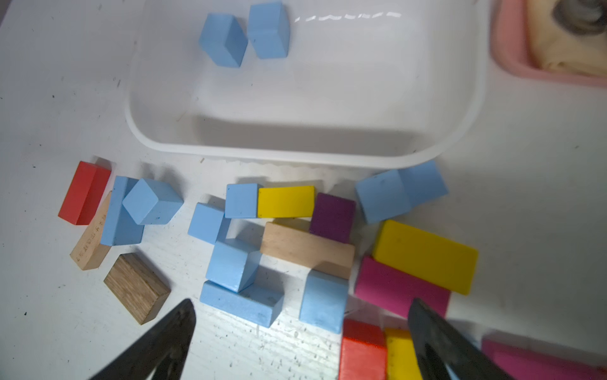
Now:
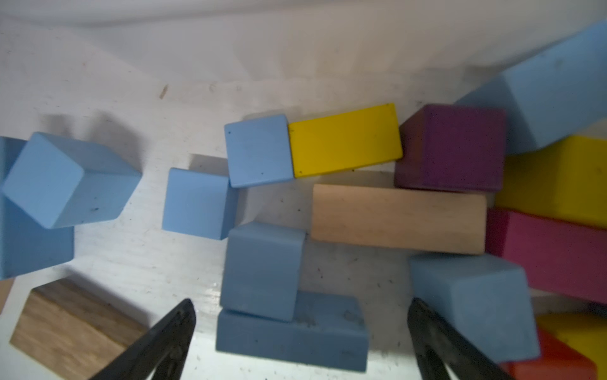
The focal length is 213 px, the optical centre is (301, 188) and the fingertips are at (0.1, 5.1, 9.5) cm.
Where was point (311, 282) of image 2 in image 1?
[261, 280]
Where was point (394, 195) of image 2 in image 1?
[306, 236]
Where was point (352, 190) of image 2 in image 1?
[284, 229]
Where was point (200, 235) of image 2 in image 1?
[206, 240]
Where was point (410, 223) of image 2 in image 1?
[311, 253]
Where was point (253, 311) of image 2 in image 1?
[220, 283]
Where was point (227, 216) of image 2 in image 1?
[220, 233]
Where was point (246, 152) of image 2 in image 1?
[234, 200]
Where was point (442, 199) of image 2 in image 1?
[331, 243]
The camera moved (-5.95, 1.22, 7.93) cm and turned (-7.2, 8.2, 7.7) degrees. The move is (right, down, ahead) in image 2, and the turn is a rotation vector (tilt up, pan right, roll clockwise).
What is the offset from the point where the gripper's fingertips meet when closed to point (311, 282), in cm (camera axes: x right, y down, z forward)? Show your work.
Same point in image 1: (261, 280)
Lens distortion: small
With the camera's turn undone = (261, 280) rotated by (7.2, -8.2, -7.7) degrees = (242, 259)
Disparity in x = 242 - 311 = -69 px
Pixels from centre = 242 - 301 = -59 px
Depth = (focal length * move right - pixels from centre * move ahead) / disparity = (213 * (-5.95) - (-59) * 7.93) / (-69) = (-1267.35 - (-467.87)) / (-69) = -799.48 / (-69) = 11.6 cm
Right of the camera ≈ 0.5 cm
Down from the camera ≈ 4.8 cm
From the fingertips = (right, down, depth) - fingertips = (0.5, 4.8, 11.6) - (0.1, 5.1, 9.5) = (0.4, -0.3, 2.1) cm
Between the fingers? no
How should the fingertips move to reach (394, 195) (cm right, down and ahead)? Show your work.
Same point in image 1: (306, 236)
Lens distortion: small
With the camera's turn undone = (306, 236) rotated by (7.2, -8.2, -7.7) degrees = (280, 210)
Disparity in x = 280 - 394 = -114 px
Pixels from centre = 280 - 301 = -21 px
Depth = (focal length * move right - pixels from centre * move ahead) / disparity = (213 * (-5.95) - (-21) * 7.93) / (-114) = (-1267.35 - (-166.53)) / (-114) = -1100.82 / (-114) = 9.7 cm
Right of the camera = (x - centre x) * depth / focal length = (394 - 301) * 9.7 / 213 = 4.2 cm
Down from the camera = (y - centre y) * depth / focal length = (195 - 188) * 9.7 / 213 = 0.3 cm
From the fingertips = (right, down, depth) - fingertips = (4.2, 0.3, 9.7) - (0.1, 5.1, 9.5) = (4.1, -4.8, 0.2) cm
Between the fingers? no
